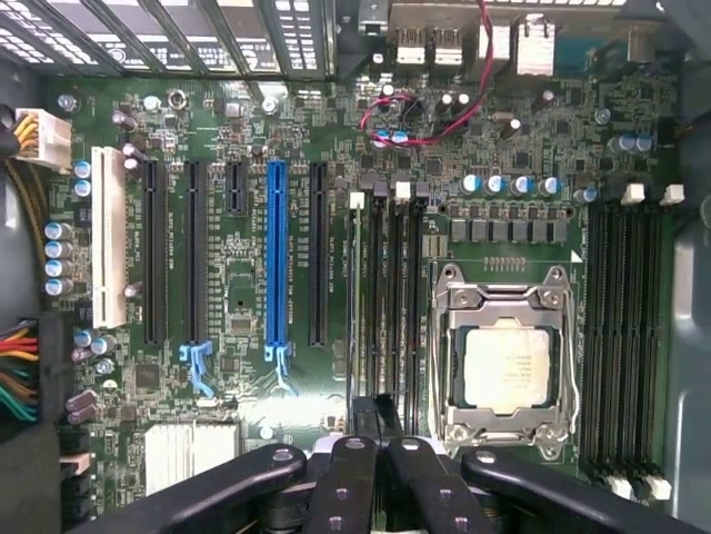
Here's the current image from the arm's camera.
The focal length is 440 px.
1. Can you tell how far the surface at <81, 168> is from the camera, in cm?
It's about 21.0 cm away.
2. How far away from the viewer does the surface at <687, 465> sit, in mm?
I'd estimate 223 mm.
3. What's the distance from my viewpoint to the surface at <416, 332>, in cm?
22.5 cm or so.
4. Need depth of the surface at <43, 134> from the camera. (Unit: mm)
Close to 195 mm.
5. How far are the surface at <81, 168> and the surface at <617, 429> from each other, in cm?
About 30.6 cm.
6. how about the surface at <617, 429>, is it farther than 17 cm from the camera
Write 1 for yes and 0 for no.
1
